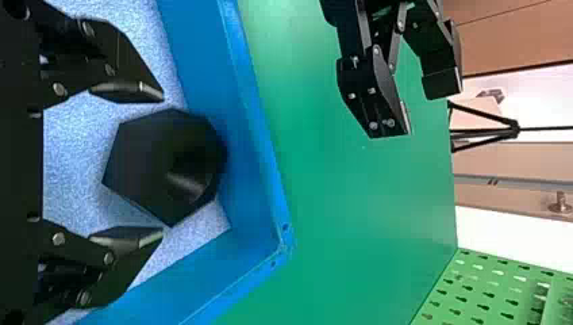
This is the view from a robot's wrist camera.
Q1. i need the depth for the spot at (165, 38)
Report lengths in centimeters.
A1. 27.2 cm.

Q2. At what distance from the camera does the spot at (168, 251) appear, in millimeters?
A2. 286 mm.

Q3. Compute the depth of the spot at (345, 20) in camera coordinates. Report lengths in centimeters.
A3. 16.0 cm.

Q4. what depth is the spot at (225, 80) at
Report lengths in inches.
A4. 9.6 in.

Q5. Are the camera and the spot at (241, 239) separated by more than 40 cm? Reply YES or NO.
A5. NO.

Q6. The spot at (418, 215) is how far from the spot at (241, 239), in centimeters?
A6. 54.9 cm.

